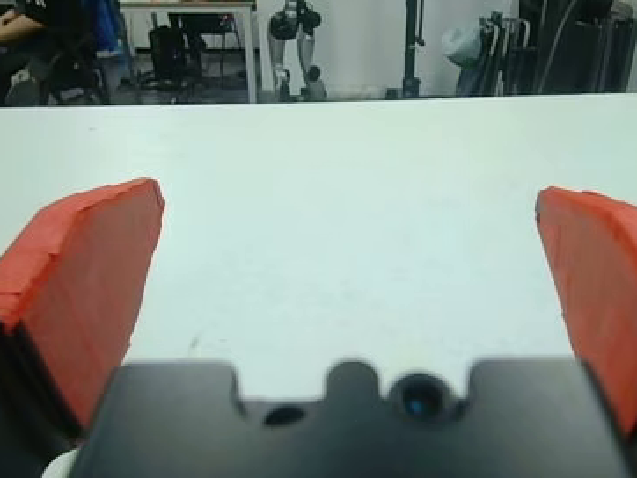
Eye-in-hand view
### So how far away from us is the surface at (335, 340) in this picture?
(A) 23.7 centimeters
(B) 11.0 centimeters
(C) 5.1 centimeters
(A)

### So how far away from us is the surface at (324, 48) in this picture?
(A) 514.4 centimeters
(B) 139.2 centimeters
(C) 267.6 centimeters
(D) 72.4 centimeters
(C)

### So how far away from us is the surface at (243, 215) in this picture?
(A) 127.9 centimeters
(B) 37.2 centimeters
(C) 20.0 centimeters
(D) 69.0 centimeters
(B)

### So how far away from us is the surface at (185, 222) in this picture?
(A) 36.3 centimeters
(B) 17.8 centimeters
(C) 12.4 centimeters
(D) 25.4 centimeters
(A)

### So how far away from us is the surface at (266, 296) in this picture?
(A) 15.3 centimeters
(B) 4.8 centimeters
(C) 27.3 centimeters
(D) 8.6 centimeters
(C)

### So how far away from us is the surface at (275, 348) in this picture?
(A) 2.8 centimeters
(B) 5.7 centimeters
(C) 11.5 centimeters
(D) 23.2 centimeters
(D)

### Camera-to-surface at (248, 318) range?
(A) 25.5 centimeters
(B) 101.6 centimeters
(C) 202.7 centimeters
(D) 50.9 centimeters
(A)

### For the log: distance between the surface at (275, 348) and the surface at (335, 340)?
2.7 centimeters

